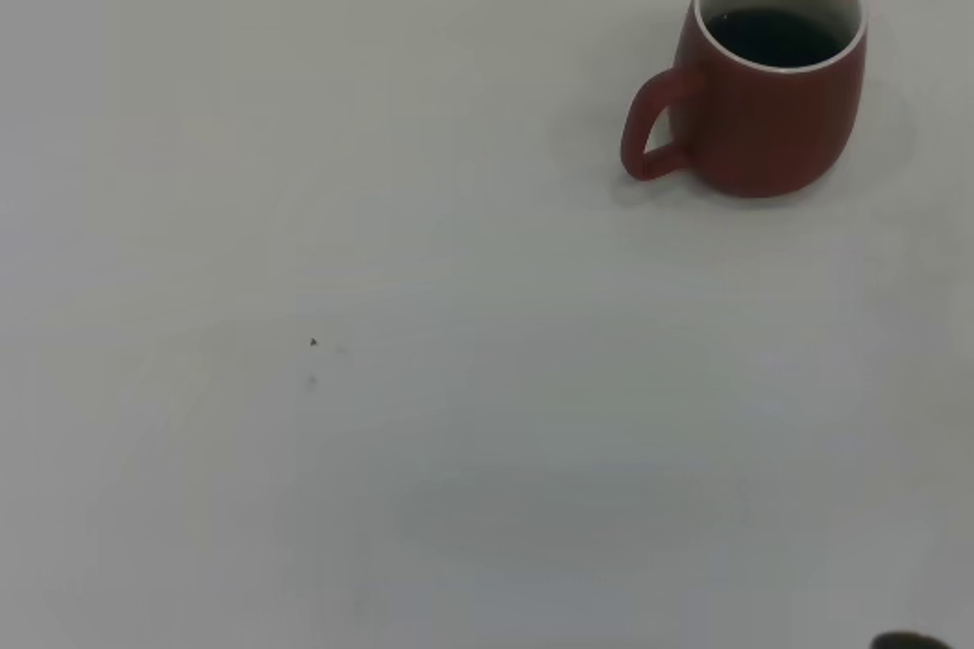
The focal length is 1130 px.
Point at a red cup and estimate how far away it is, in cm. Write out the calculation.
Position in the image: (758, 128)
Edges: (634, 97), (858, 97)
Span in pixels = 858 - 634 = 224 px
Actual span ~ 10.9 cm
Depth = focal length * actual span / span in pixels = 1130 * 10.9 / 224 = 55.0 cm
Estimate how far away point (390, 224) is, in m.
0.59
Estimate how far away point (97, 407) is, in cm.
54.4
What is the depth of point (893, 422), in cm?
53.3
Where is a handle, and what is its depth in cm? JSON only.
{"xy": [671, 85], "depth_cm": 52.3}
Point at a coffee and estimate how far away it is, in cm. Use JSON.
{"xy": [769, 36], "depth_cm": 55.9}
